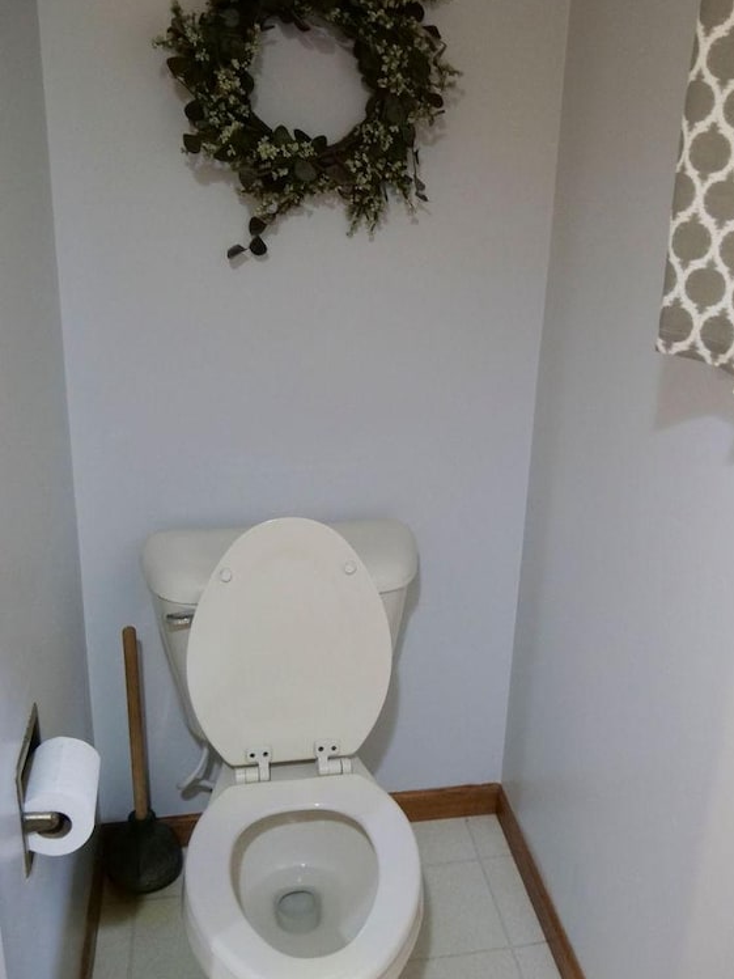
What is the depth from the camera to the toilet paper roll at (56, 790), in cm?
109.6
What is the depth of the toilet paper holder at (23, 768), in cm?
108.9
